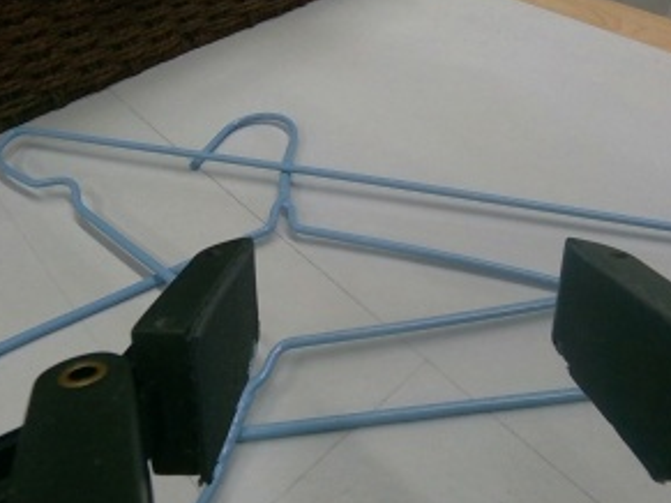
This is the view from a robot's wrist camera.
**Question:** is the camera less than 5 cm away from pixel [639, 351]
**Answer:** No.

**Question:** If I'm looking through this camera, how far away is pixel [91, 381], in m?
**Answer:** Around 0.066 m.

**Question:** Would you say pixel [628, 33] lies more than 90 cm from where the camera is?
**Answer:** No.

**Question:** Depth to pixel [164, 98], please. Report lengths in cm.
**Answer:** Around 33.1 cm.

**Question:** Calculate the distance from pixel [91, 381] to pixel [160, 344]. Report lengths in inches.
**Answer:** Around 0.4 in.

